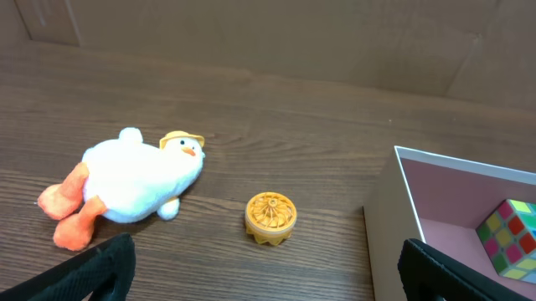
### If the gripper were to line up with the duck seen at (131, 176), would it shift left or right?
Left

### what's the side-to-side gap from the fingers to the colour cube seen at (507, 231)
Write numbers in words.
Right: twenty-four centimetres

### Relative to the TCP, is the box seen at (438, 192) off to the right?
Yes

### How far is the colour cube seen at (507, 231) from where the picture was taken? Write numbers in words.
Twenty-seven centimetres

